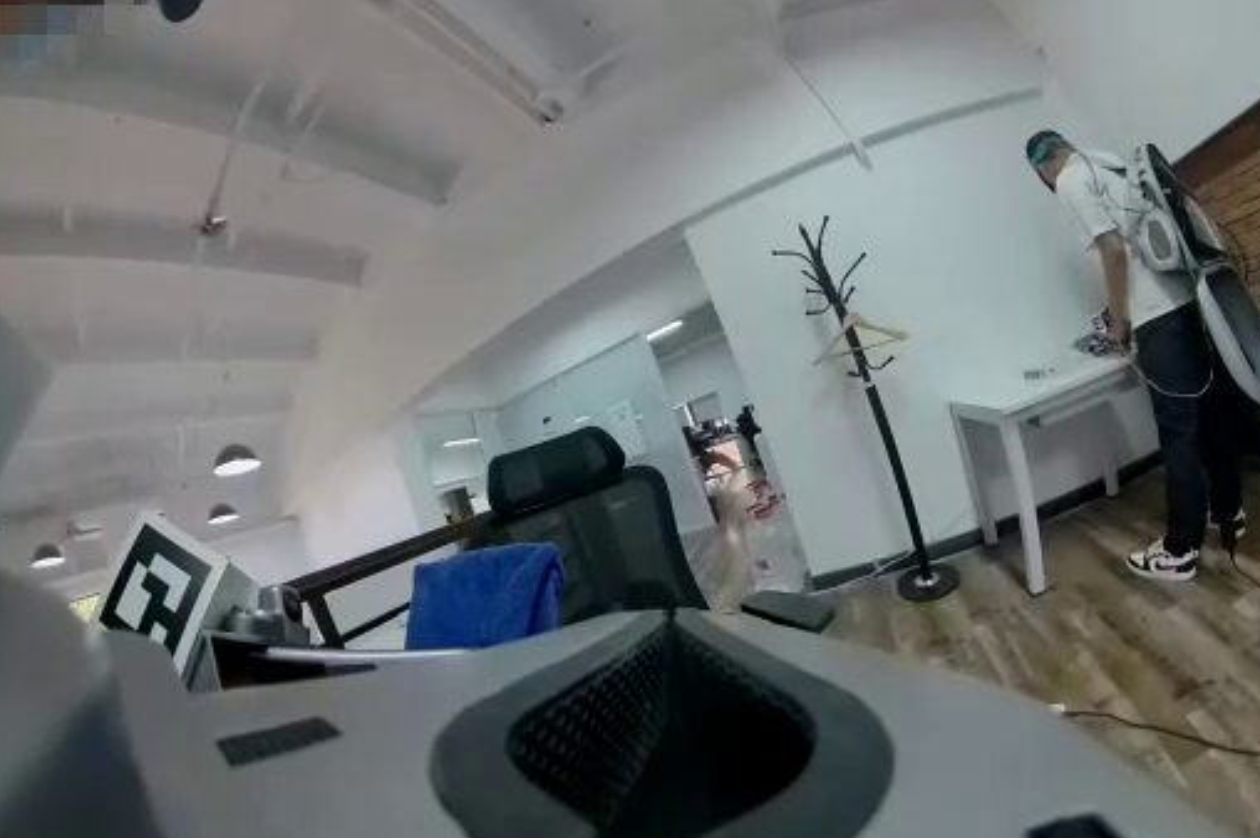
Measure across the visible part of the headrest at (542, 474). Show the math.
Physical size ≈ 34.6 cm
Opposite edges: (489, 492), (621, 449)
Apparent size = √((621 − 489)² + (492 − 449)²) = 139 px
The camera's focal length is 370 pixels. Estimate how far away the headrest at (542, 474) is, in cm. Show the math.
Depth = focal length × physical size / apparent size = 370 × 34.6 / 139 = 92.1 cm
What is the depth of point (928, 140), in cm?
141.6
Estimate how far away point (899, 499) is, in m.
1.694
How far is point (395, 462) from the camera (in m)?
3.419
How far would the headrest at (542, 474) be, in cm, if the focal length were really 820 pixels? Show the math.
Depth = focal length × physical size / apparent size = 820 × 34.6 / 139 = 204.1 cm
